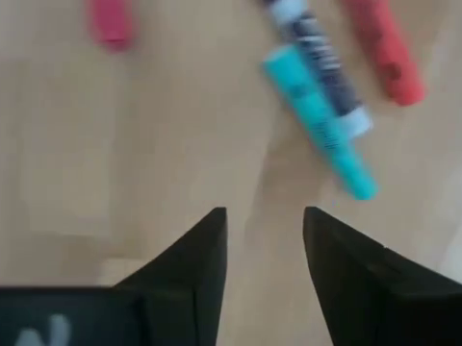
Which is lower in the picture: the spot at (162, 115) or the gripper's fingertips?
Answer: The gripper's fingertips.
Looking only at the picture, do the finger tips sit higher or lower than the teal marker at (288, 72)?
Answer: Lower.
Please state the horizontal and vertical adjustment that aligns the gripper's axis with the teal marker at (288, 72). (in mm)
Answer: 20 mm right, 47 mm up.
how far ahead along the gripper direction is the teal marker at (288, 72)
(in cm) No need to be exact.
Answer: 8 cm.
